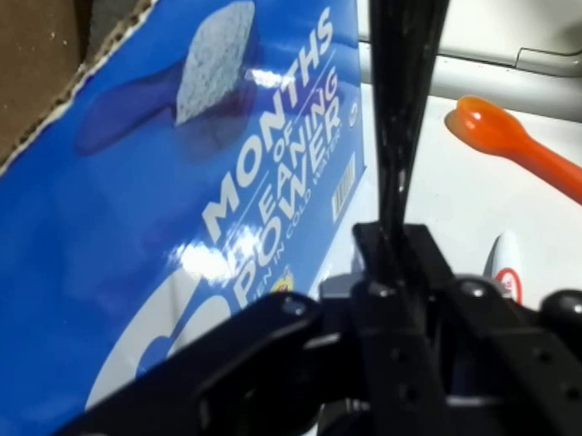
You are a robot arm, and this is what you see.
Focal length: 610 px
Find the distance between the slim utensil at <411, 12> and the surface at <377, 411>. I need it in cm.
roughly 9.7 cm
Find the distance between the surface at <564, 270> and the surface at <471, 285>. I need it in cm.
roughly 26.5 cm
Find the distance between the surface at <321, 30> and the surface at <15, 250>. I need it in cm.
roughly 17.8 cm
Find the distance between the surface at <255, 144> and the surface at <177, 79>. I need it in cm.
roughly 6.5 cm
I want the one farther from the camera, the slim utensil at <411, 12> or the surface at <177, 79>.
the surface at <177, 79>
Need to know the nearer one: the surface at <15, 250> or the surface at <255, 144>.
the surface at <15, 250>
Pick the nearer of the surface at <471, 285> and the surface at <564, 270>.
the surface at <471, 285>
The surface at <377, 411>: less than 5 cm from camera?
no
